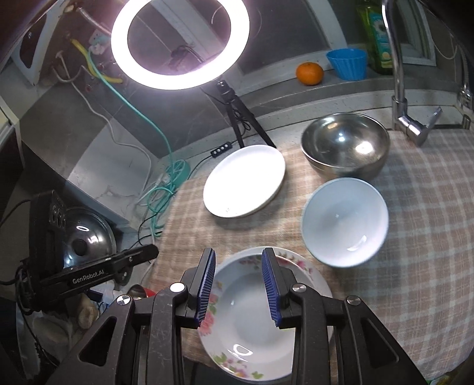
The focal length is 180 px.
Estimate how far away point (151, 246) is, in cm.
19.4
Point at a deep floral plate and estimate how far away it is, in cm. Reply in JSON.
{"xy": [240, 337], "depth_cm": 21.3}
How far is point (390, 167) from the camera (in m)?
0.228
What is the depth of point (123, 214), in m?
0.539
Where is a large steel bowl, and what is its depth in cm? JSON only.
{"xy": [341, 144], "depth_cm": 26.5}
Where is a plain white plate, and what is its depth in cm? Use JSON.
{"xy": [247, 179], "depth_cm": 38.3}
